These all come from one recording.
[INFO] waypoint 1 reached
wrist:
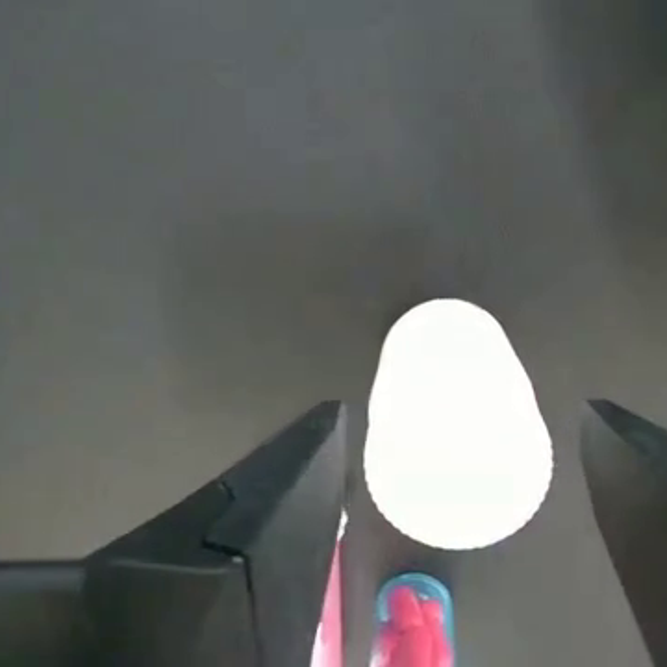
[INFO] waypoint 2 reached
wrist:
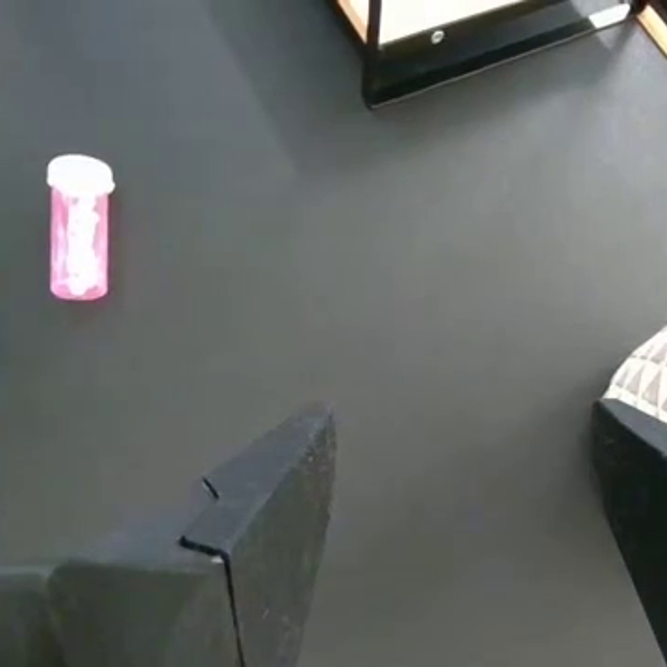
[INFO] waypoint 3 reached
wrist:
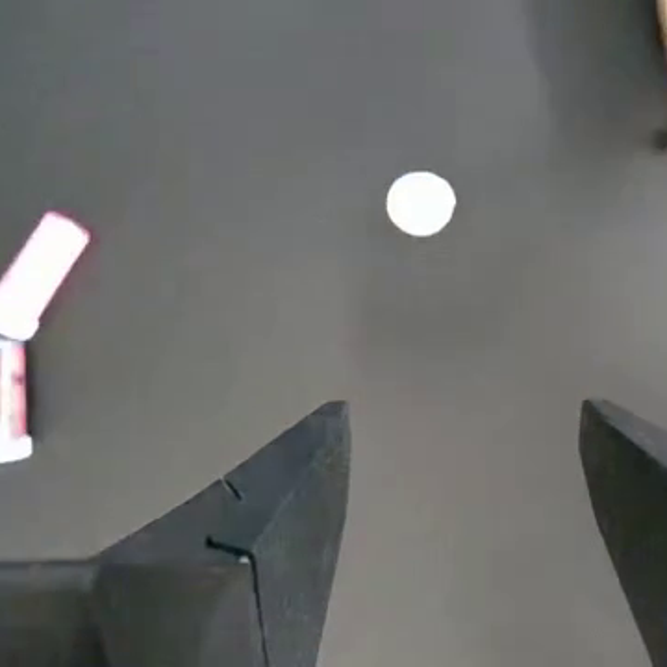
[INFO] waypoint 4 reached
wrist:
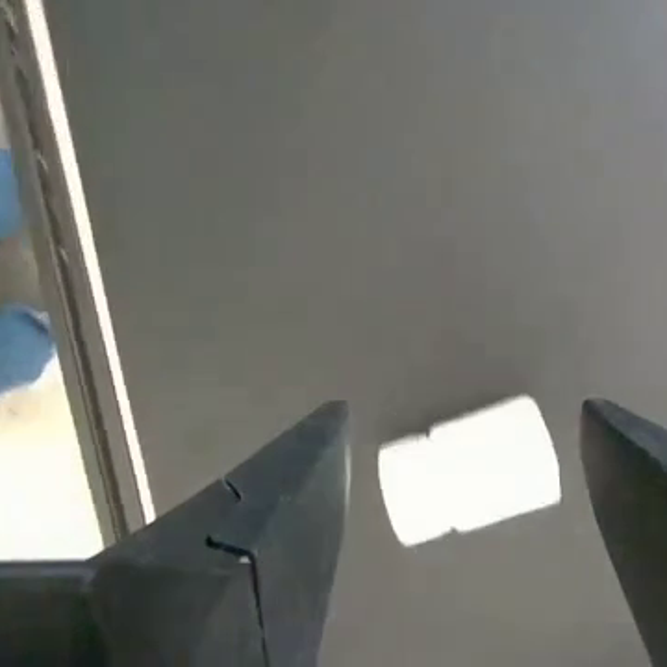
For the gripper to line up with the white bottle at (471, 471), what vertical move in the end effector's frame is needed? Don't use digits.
sixty-nine millimetres down
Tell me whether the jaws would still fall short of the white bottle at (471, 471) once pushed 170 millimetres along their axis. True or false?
false
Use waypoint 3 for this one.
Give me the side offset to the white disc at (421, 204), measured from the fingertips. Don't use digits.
eleven millimetres to the left
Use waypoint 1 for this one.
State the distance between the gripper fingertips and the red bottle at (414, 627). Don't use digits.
seventy-eight millimetres
